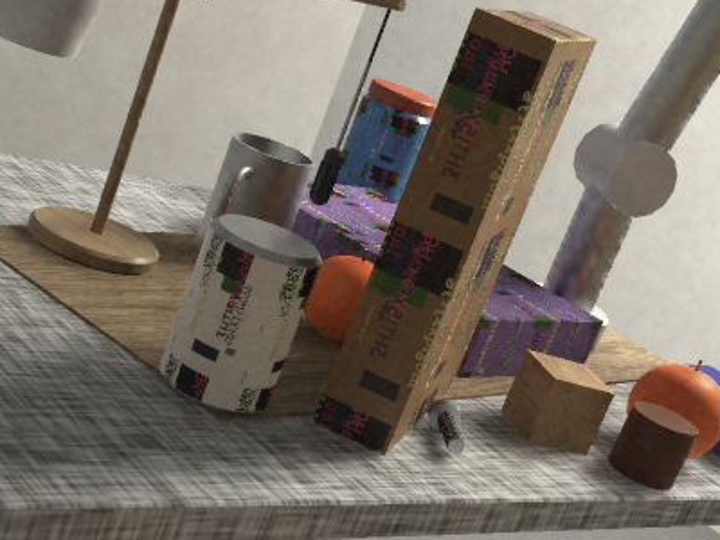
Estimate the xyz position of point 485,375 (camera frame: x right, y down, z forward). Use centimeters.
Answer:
(10.2, 8.6, 120.4)

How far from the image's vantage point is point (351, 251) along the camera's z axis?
1250 mm

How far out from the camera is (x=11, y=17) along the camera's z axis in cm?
101.1

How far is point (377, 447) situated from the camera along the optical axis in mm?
958

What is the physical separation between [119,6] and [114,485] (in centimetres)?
87.8

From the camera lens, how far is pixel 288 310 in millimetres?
913

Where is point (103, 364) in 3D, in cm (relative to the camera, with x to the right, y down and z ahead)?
(-16.3, 6.0, 93.7)

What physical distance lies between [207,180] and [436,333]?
0.83 meters

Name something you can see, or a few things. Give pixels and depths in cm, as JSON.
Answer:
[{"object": "jar", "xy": [386, 137], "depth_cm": 146.9}, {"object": "cylinder", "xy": [652, 445], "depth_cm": 109.7}, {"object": "mug", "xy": [258, 182], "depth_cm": 121.1}, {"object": "can", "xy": [240, 315], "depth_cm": 90.2}]

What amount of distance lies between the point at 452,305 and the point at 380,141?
53.9 cm

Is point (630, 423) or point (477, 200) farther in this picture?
point (630, 423)

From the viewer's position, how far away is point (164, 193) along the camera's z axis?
1391mm

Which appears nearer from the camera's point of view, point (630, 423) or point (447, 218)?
point (447, 218)

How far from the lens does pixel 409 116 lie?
1.47 m

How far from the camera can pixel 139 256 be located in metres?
1.12

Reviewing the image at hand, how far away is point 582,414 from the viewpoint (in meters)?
1.11

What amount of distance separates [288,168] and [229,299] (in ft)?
1.07
